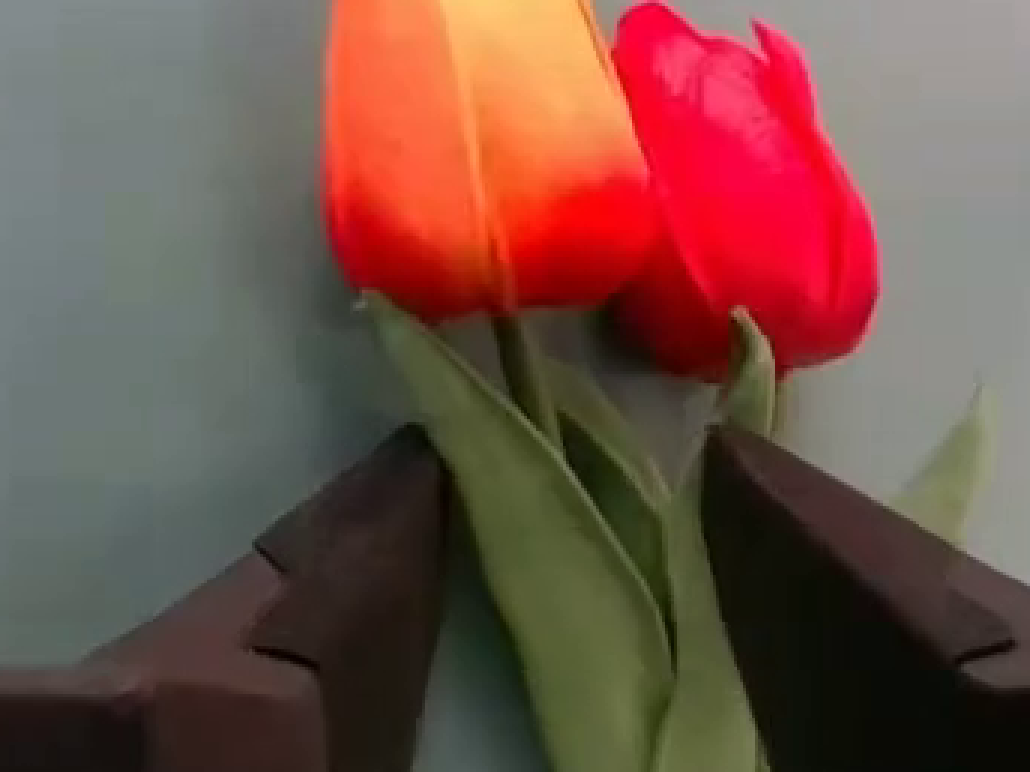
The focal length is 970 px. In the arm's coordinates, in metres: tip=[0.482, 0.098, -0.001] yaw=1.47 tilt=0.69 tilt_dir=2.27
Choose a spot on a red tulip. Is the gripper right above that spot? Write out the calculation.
Red tulip: pixel (744, 195)
Going straight down, the gripper lands at: (583, 476)
Gap right in the image: about 0.008 m
Gap up in the image: about 0.029 m
Image right, in the arm's axes = (cos(yaw), sin(yaw)) = (cos(1.47), sin(1.47)) = (0.101, 0.995)
Image up, in the arm's axes = (-sin(yaw), cos(yaw)) = (-0.995, 0.101)
Move = gap right * image right + gap up * image up = 0.008 * (0.101, 0.995) + 0.029 * (-0.995, 0.101) = (-0.028, 0.011) m
Goal = tip + move = (0.482, 0.098) + (-0.028, 0.011) = (0.454, 0.109) m
Length of the move = sqrt((-0.028)^2 + 0.011^2) = 0.030 m
Lined up (within 0.02 m)? 0.030 >= 0.02, so no
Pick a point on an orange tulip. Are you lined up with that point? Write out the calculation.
Orange tulip: pixel (462, 91)
Going straight down, the gripper lands at: (583, 476)
Gap right in the image: about -0.025 m
Gap up in the image: about 0.035 m
Image right, in the arm's axes = (cos(yaw), sin(yaw)) = (cos(1.47), sin(1.47)) = (0.101, 0.995)
Image up, in the arm's axes = (-sin(yaw), cos(yaw)) = (-0.995, 0.101)
Move = gap right * image right + gap up * image up = -0.025 * (0.101, 0.995) + 0.035 * (-0.995, 0.101) = (-0.037, -0.021) m
Goal = tip + move = (0.482, 0.098) + (-0.037, -0.021) = (0.445, 0.077) m
Length of the move = sqrt((-0.037)^2 + (-0.021)^2) = 0.043 m
Lined up (within 0.02 m)? 0.043 >= 0.02, so no
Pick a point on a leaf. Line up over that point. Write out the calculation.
Leaf: pixel (744, 372)
Going straight down, the gripper lands at: (583, 476)
Gap right in the image: about 0.010 m
Gap up in the image: about 0.011 m
Image right, in the arm's axes = (cos(yaw), sin(yaw)) = (cos(1.47), sin(1.47)) = (0.101, 0.995)
Image up, in the arm's axes = (-sin(yaw), cos(yaw)) = (-0.995, 0.101)
Move = gap right * image right + gap up * image up = 0.010 * (0.101, 0.995) + 0.011 * (-0.995, 0.101) = (-0.010, 0.011) m
Goal = tip + move = (0.482, 0.098) + (-0.010, 0.011) = (0.472, 0.109) m
Length of the move = sqrt((-0.010)^2 + 0.011^2) = 0.015 m
Lined up before moving (within 0.02 m)? 0.015 < 0.02, so yes
